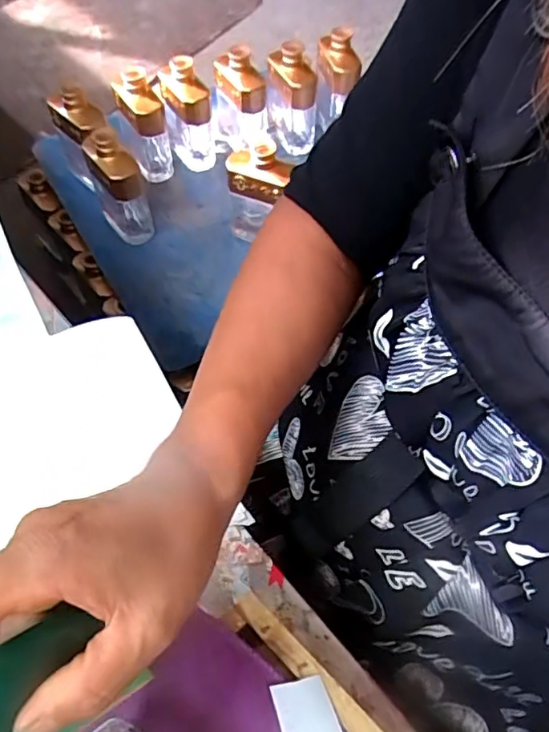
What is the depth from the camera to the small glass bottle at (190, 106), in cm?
99.0
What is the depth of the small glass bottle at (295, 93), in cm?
101.3
